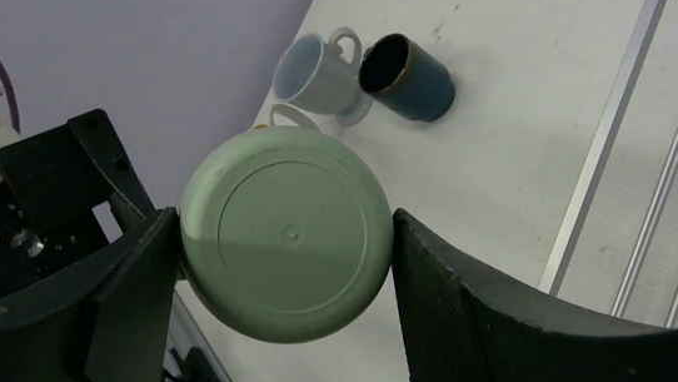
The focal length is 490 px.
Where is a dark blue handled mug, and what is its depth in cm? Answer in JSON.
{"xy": [407, 75], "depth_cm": 43.5}
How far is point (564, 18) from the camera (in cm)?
41.8
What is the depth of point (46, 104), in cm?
68.0
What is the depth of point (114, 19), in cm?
69.7
